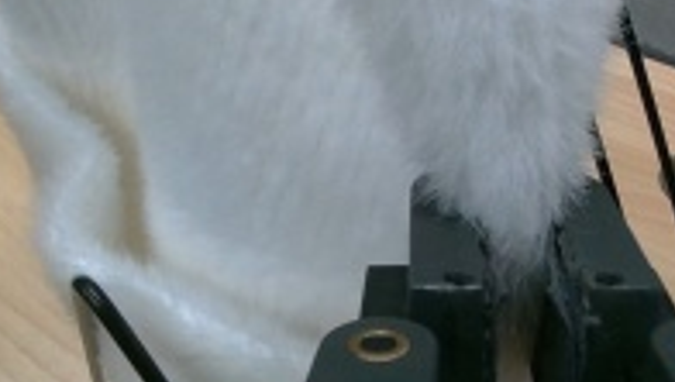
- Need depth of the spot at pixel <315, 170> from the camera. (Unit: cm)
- 12.8 cm
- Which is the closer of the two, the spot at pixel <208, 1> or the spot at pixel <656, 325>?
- the spot at pixel <656, 325>
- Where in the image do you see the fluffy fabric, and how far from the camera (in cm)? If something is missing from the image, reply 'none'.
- <401, 25>, 9.2 cm
